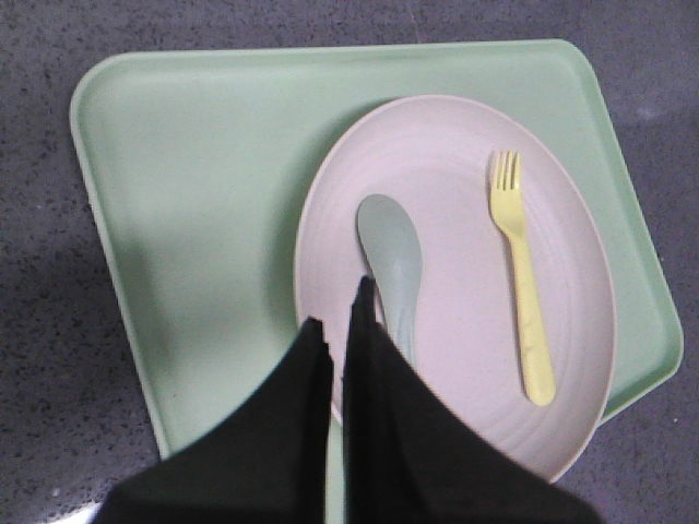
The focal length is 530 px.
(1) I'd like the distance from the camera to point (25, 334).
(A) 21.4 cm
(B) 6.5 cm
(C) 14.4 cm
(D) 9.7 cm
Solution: A
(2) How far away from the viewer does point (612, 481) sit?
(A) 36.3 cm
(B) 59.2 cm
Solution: A
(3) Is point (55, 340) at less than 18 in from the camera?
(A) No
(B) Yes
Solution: B
